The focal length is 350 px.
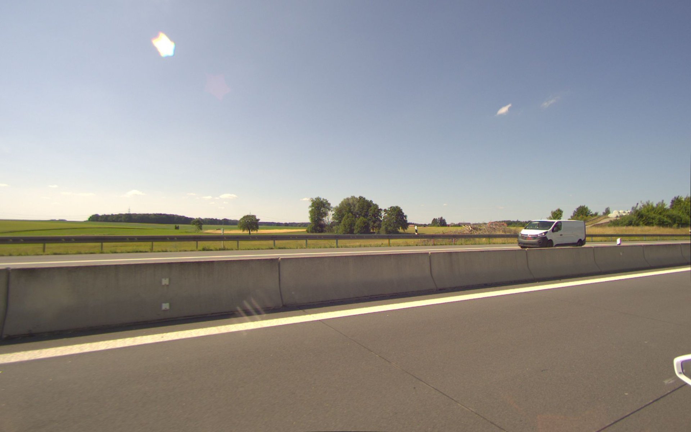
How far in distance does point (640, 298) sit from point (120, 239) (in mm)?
18598

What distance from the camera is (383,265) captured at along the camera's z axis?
725 cm

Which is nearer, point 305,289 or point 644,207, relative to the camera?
point 305,289

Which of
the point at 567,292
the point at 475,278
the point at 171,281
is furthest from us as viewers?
the point at 475,278

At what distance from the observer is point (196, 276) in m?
5.51

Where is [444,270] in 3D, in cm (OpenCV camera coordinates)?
(219, 113, 809)

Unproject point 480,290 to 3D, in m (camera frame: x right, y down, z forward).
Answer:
(2.80, 1.46, 7.50)

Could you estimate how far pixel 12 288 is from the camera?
4397 millimetres

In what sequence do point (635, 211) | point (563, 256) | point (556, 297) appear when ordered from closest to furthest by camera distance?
point (556, 297) < point (563, 256) < point (635, 211)

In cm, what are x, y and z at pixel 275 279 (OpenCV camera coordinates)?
(-126, 102, 612)

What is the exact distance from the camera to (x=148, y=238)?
54.9ft

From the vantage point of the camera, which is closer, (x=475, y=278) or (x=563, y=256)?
(x=475, y=278)

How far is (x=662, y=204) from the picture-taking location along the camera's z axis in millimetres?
75799

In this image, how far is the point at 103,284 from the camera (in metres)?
4.86

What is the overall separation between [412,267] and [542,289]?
291 cm

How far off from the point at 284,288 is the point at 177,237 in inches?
525

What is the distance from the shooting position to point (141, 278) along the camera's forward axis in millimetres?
5087

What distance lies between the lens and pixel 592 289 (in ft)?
25.9

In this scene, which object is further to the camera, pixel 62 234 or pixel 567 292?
pixel 62 234

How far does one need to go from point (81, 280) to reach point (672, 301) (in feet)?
32.8

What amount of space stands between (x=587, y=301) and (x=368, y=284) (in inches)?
162

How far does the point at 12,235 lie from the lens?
14296 millimetres

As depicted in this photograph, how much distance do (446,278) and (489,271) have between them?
1555 millimetres
